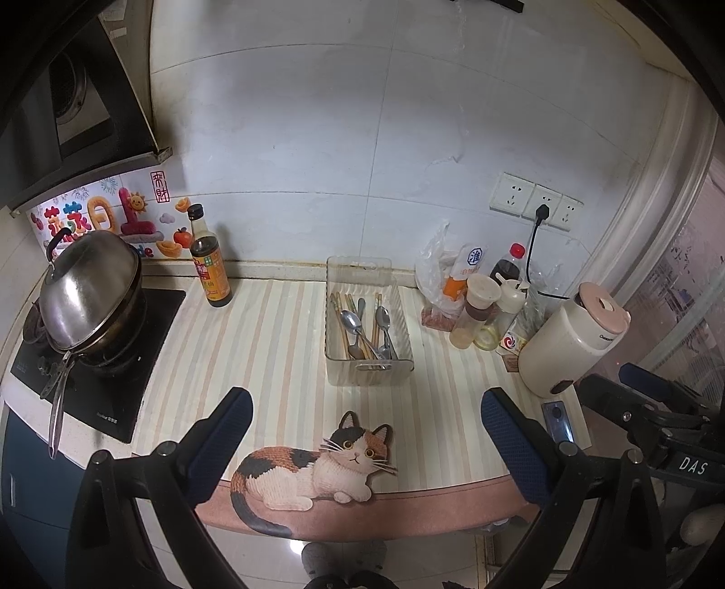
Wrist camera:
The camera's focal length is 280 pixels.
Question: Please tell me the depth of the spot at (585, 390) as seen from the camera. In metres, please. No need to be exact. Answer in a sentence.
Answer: Relative to the camera, the spot at (585, 390) sits at a depth of 0.12 metres.

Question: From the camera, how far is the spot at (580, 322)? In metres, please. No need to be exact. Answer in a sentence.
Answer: The distance from the camera to the spot at (580, 322) comes out to 0.40 metres.

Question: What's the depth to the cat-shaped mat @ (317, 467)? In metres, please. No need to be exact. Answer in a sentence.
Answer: The cat-shaped mat @ (317, 467) is at a depth of 0.40 metres.

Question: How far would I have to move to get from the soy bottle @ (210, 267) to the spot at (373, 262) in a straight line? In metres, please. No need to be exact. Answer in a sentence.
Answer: The soy bottle @ (210, 267) and the spot at (373, 262) are 0.37 metres apart.

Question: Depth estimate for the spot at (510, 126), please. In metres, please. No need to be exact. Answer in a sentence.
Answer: The photo places the spot at (510, 126) at a depth of 0.40 metres.

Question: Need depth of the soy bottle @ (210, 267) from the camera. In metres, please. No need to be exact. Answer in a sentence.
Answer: The scene depth at the soy bottle @ (210, 267) is 0.51 metres.

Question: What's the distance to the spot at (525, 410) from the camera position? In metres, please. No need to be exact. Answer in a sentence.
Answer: From where the picture was taken, the spot at (525, 410) is about 0.51 metres away.

